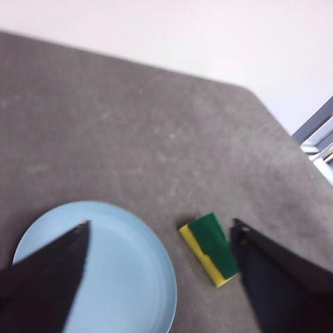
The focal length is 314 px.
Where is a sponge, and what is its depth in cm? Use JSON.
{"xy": [211, 248], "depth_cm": 48.8}
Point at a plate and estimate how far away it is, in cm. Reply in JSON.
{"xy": [116, 271], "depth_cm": 40.2}
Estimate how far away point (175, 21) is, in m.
0.784
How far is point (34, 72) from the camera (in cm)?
58.8
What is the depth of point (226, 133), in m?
0.829
